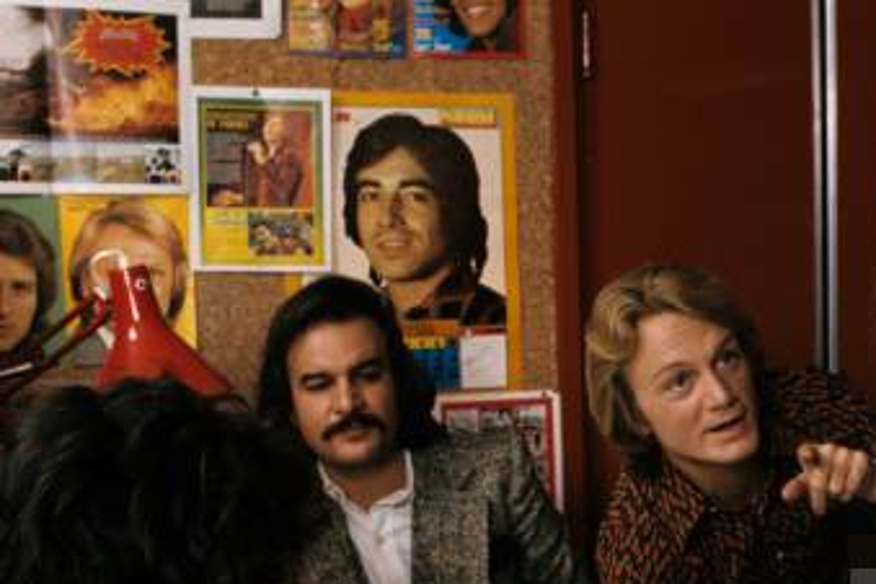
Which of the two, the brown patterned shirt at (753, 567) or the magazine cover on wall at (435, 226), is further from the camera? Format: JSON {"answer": "magazine cover on wall"}
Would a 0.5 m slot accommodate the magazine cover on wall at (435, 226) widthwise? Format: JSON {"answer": true}
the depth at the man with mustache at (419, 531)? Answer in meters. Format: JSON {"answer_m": 3.19}
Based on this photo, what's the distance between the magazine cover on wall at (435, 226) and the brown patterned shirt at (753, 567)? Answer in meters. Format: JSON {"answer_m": 0.79}
